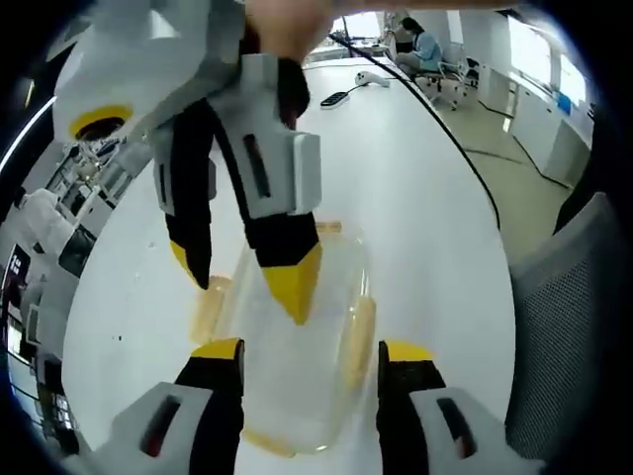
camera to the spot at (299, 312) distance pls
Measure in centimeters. 10.6
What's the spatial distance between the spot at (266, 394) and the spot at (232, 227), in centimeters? 23.8
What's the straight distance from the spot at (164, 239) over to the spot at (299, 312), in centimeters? 37.7
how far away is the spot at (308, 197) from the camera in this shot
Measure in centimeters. 7.8
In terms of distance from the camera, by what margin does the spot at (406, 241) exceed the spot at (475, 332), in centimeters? 7.5
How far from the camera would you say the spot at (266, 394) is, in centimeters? 17.0
